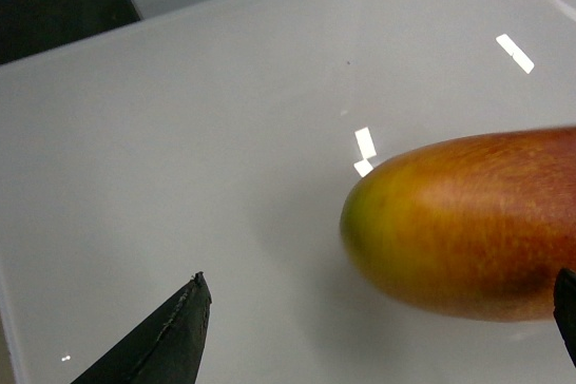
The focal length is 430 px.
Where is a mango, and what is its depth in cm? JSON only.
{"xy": [464, 226], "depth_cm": 10.8}
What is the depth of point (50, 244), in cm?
17.4
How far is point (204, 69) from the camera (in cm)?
21.3
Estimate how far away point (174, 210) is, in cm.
18.3
